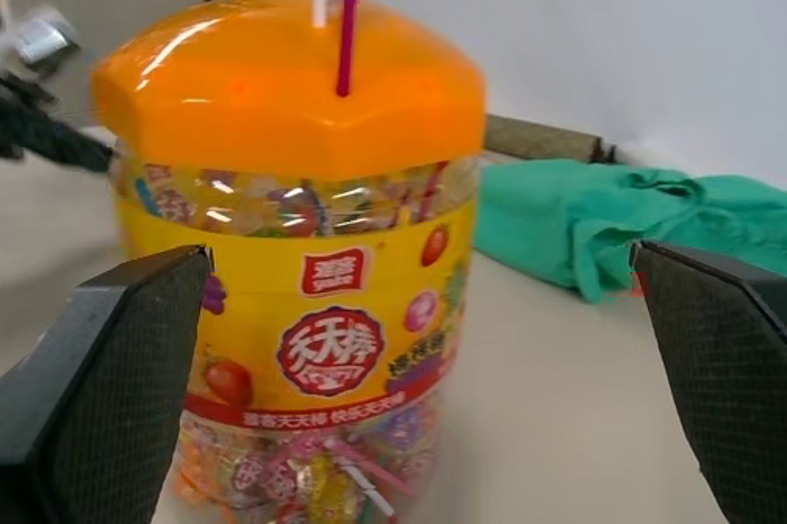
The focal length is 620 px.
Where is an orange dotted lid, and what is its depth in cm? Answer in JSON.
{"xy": [224, 88], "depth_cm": 16.3}
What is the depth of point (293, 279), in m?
0.182
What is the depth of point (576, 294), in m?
0.467
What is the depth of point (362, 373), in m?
0.206
